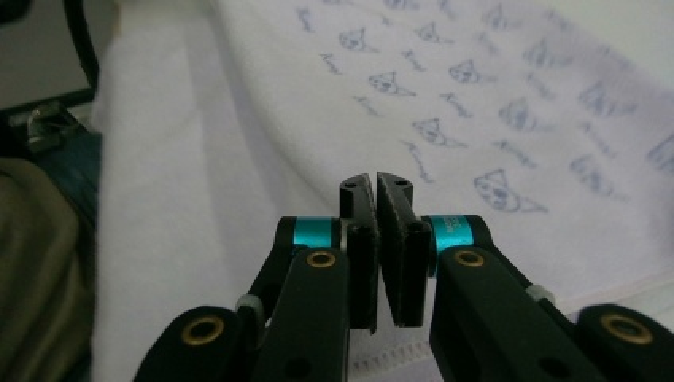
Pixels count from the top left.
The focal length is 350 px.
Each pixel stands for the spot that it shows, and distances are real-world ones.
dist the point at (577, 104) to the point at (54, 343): 389 millimeters
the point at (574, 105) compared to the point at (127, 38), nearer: the point at (574, 105)
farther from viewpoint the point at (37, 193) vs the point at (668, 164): the point at (37, 193)
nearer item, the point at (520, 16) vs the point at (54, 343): the point at (54, 343)
